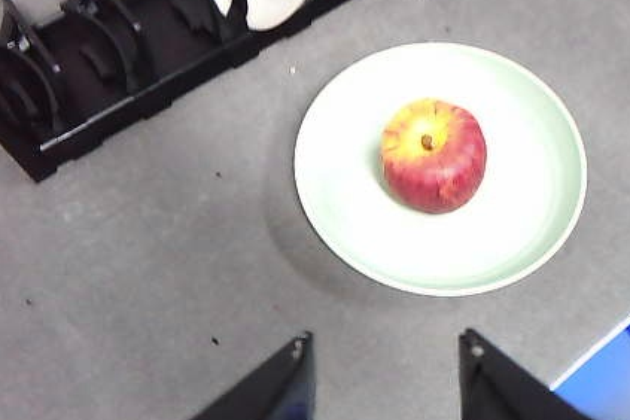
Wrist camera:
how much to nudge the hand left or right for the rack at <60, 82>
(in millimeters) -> left: 212
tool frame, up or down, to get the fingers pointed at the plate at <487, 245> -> down
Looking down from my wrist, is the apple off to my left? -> no
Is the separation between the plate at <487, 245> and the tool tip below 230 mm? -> no
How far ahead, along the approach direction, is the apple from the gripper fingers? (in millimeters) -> 307
